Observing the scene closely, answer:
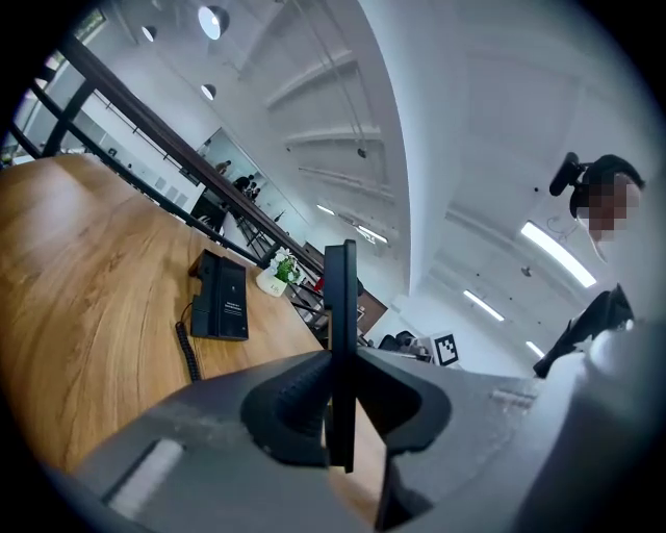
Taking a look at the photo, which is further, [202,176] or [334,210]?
[334,210]

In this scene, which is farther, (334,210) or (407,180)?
(334,210)

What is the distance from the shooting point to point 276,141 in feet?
13.035

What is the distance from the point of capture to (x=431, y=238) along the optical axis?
2936 millimetres

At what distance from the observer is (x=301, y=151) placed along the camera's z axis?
13.340 ft

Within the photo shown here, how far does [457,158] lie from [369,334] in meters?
4.801

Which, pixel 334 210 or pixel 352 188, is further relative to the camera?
pixel 334 210

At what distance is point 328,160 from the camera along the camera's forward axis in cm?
369.0

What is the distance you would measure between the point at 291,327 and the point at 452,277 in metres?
4.846

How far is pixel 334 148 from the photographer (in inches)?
123.20

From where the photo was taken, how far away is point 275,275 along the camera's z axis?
2.004ft

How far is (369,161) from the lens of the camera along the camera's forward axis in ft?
9.203

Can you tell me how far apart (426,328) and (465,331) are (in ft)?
3.664

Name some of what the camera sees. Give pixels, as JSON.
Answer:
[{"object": "curly cord", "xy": [189, 352]}]

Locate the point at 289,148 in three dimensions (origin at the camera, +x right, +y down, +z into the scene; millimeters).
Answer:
(-1450, -3869, 4225)

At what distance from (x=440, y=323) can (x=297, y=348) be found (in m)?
4.784

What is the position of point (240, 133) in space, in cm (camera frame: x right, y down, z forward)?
(-271.2, -389.8, 329.6)

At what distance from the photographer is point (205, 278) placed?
27.0cm
